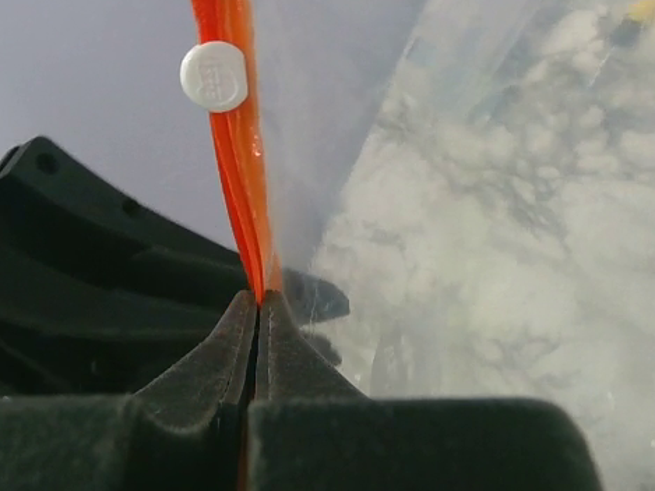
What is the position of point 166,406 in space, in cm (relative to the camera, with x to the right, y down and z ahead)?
(-2.2, 2.2, 7.3)

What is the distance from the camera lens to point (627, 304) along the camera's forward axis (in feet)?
1.15

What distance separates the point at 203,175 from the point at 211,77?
601 mm

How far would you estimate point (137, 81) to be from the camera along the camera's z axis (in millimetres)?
643

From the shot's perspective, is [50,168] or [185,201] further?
[185,201]

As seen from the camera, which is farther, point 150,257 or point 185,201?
point 185,201

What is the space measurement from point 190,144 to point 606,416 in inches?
21.23

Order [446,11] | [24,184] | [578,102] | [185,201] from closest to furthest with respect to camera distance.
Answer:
[24,184] < [578,102] < [446,11] < [185,201]

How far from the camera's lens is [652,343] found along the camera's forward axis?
330 mm

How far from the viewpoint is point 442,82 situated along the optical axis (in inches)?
23.23

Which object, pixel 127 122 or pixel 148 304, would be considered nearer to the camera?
pixel 148 304

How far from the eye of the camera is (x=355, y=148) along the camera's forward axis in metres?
0.69

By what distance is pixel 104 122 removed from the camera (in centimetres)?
64.3

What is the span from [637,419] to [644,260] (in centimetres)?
9.5

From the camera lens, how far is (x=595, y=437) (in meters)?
0.34

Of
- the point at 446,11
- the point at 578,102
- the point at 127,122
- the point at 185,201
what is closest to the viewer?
the point at 578,102

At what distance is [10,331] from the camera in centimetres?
15.6

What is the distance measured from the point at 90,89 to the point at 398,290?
1.401ft

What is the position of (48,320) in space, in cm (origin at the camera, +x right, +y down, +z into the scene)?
(-8.4, 2.3, 15.9)

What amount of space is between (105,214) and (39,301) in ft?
0.12

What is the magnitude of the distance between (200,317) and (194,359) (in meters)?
0.08

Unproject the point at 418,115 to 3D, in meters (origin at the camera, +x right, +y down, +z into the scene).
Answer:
(0.101, -0.147, 0.620)

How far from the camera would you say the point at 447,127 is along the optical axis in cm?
56.9
